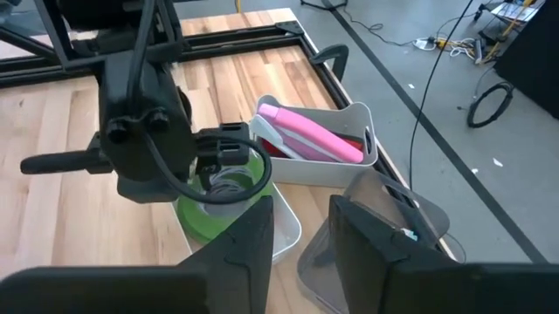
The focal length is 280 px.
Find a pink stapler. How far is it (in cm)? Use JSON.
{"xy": [315, 143], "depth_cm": 42.8}
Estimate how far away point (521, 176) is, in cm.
157.1
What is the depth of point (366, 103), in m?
1.855
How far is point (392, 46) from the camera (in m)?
2.255
